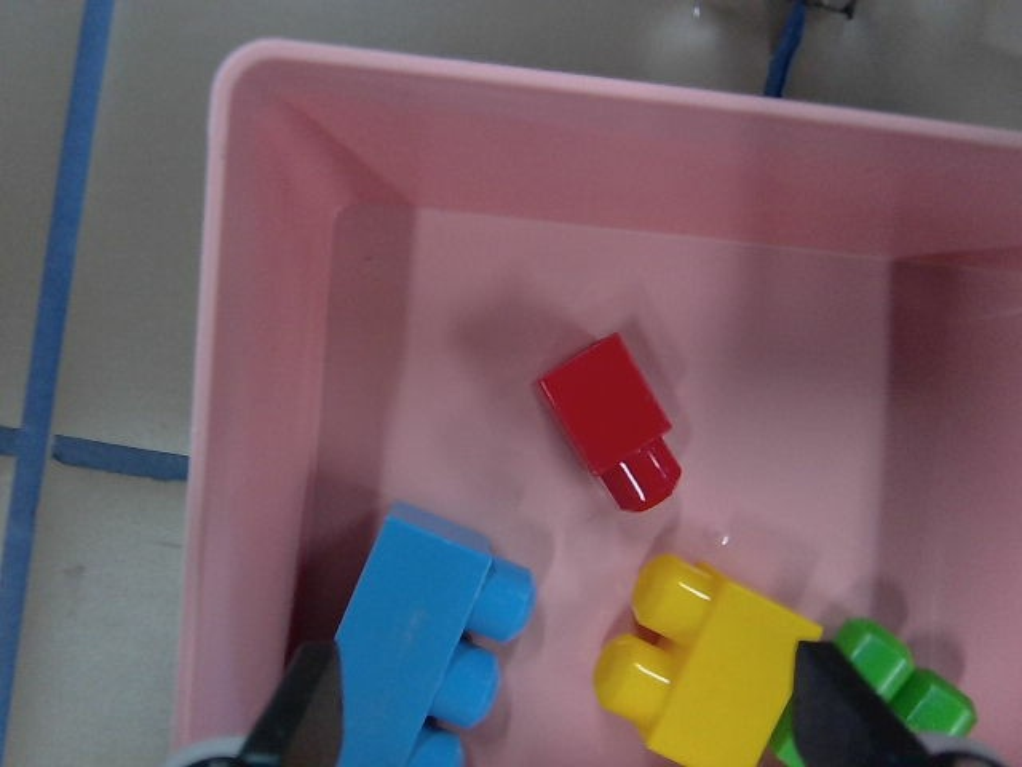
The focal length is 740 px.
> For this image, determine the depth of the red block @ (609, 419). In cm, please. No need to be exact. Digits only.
27
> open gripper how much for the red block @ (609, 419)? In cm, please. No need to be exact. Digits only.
3
